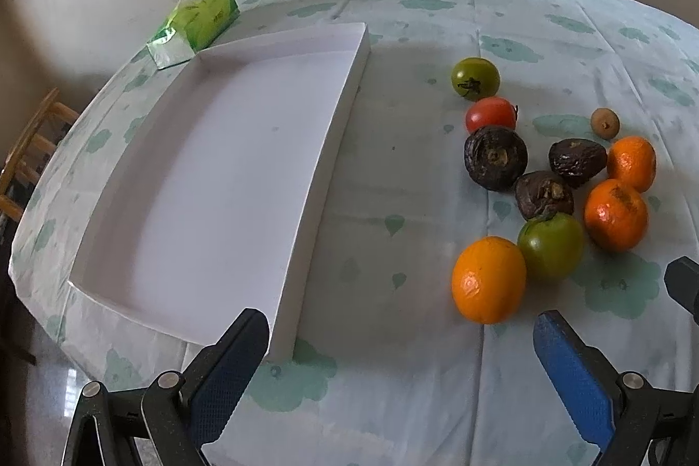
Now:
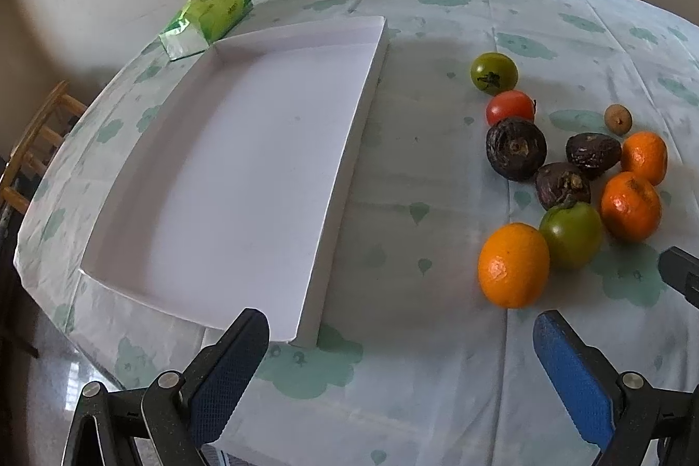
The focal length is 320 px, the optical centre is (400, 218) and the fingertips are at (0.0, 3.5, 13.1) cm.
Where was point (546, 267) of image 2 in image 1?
[522, 282]
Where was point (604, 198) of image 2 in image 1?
[588, 207]
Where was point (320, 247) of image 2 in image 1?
[293, 258]
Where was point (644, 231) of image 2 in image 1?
[630, 241]
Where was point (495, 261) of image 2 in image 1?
[468, 276]
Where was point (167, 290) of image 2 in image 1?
[151, 303]
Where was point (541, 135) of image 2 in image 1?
[522, 143]
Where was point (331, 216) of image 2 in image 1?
[304, 228]
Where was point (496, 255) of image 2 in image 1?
[469, 271]
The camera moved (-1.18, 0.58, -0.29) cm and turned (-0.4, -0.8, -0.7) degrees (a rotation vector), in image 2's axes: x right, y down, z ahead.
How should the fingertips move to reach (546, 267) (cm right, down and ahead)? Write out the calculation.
Match in image 1: (522, 282)
Lens distortion: too large to triangulate
Depth by eye ~ 14.0 cm
Right of the camera ~ 6.9 cm
Down from the camera ~ 2.3 cm
From the fingertips = (right, down, depth) - fingertips = (6.9, 2.3, 14.0) - (0.0, 3.5, 13.1) = (6.9, -1.2, 0.9) cm
Would closing now pinch that exact spot? no
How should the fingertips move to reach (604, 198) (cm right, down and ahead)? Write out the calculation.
Match in image 1: (588, 207)
Lens distortion: too large to triangulate
Depth by eye ~ 16.3 cm
Right of the camera ~ 12.2 cm
Down from the camera ~ -1.2 cm
From the fingertips = (right, down, depth) - fingertips = (12.2, -1.2, 16.3) - (0.0, 3.5, 13.1) = (12.2, -4.7, 3.2) cm
Would closing now pinch that exact spot? no
